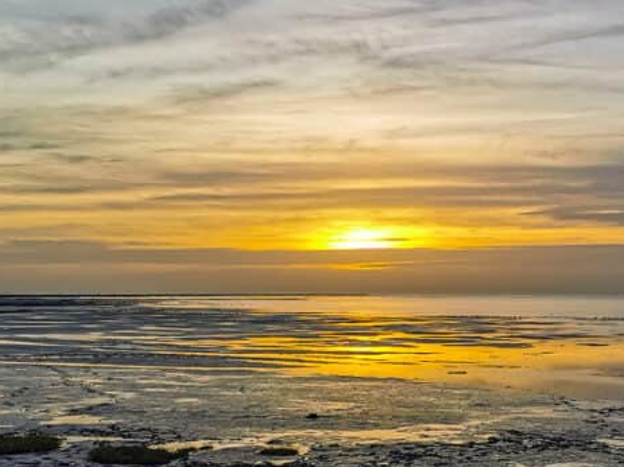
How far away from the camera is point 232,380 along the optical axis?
138 feet

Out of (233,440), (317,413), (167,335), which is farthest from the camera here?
(167,335)

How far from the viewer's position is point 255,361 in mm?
52464

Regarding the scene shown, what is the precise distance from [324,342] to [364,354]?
12745 millimetres

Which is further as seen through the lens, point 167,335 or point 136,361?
point 167,335

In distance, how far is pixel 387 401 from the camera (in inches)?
1349

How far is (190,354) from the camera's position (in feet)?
187

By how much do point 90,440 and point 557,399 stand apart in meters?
16.1

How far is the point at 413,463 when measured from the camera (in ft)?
73.1

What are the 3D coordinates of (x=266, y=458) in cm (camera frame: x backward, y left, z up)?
(-2330, 101, -499)

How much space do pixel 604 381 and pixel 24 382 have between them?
74.4ft

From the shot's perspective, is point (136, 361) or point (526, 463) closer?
point (526, 463)

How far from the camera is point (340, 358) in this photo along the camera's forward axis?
181 feet

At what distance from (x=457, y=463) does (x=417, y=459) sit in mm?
1013

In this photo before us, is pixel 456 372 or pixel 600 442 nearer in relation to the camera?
pixel 600 442

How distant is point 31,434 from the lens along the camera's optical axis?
1050 inches

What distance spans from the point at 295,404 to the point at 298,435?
6.89 m

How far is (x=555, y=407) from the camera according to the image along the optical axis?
3235cm

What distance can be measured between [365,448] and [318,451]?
1.20 meters

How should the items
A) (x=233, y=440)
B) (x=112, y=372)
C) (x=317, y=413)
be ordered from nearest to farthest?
(x=233, y=440) → (x=317, y=413) → (x=112, y=372)

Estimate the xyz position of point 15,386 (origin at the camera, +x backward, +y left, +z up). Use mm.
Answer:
(-39645, 10904, -5712)

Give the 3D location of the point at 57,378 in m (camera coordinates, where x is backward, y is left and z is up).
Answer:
(-43.07, 10.20, -5.89)

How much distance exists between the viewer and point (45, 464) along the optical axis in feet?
75.4
